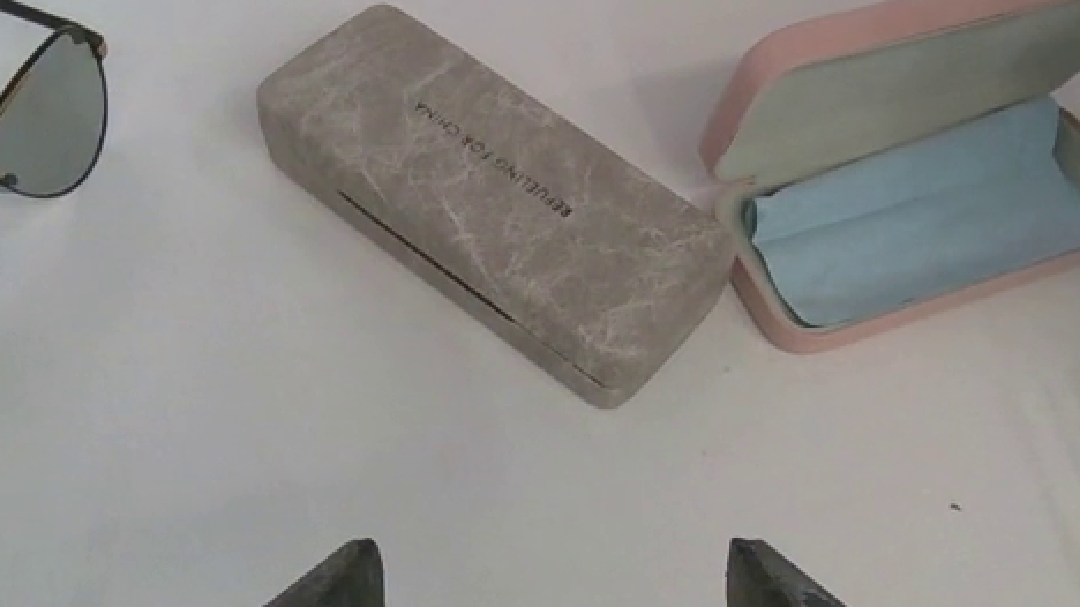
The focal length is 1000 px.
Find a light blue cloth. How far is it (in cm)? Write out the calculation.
Position in the image: (933, 236)
Opposite edges: (910, 143), (961, 287)
Apparent size = sqrt((961 - 910)^2 + (287 - 143)^2) = 153 px
Physical size ≈ 5.7 cm
Distance from the camera = focal length * physical size / apparent size = 1000 * 5.7 / 153 = 37.3 cm
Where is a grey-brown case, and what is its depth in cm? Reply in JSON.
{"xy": [495, 201], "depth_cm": 31.5}
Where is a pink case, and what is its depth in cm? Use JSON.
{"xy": [947, 84], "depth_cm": 34.1}
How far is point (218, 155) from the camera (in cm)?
35.3
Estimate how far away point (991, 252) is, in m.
0.37
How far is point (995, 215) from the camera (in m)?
0.37
